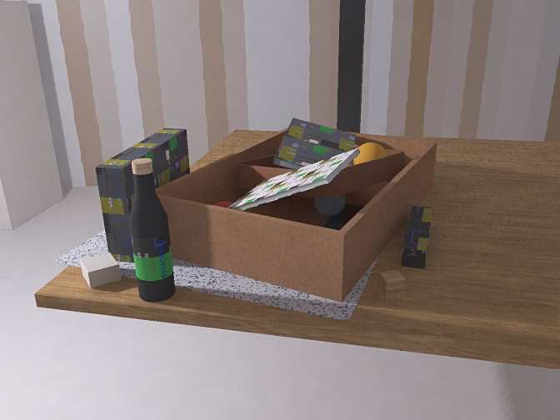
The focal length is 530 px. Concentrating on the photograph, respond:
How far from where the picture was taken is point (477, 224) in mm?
1133

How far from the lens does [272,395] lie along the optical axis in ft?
5.780

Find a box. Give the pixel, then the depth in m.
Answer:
[417, 237], 0.990 m

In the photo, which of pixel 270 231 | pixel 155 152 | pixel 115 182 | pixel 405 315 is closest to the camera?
pixel 405 315

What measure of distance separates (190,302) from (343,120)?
1697 millimetres

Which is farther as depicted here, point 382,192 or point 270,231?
point 382,192

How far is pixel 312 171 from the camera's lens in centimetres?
96.6

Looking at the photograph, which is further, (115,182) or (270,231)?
(115,182)

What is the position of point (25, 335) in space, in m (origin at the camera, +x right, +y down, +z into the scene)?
(-1.004, 0.494, 2.095)

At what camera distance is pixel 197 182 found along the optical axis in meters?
1.113

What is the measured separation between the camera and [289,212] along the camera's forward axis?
119.9 centimetres

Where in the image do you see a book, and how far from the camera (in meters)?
[296,181], 0.942 meters

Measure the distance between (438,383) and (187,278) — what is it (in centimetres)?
120.7

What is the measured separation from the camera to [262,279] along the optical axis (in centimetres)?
92.1

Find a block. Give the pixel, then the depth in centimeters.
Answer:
(100,270), 91.0 centimeters

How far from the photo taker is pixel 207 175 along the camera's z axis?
1.140 meters

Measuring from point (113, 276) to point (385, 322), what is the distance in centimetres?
46.9

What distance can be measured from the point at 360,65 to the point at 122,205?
1.614 meters

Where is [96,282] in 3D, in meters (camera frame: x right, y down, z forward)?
(-0.316, 0.125, 0.913)

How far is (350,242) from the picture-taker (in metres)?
0.844
